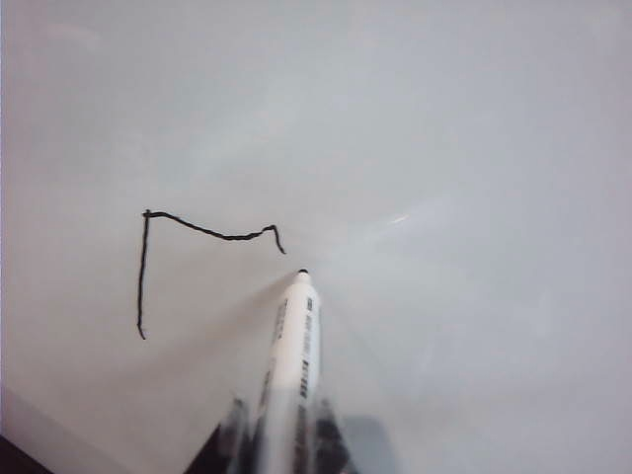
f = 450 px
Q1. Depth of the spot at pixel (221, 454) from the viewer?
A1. 8 centimetres.

